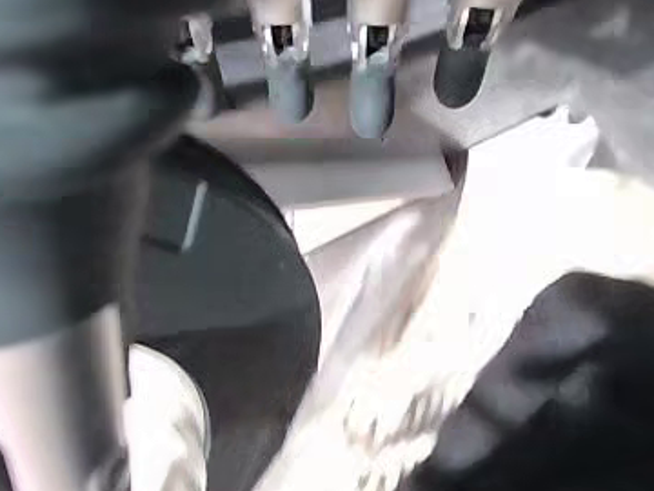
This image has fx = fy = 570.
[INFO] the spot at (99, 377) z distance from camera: 2.7 inches
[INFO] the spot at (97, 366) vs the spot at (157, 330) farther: the spot at (157, 330)
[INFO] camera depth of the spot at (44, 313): 2.4 inches
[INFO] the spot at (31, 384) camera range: 2.5 inches
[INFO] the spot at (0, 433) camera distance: 2.6 inches
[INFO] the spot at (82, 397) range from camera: 2.7 inches
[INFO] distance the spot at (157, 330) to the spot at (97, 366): 7.8 inches
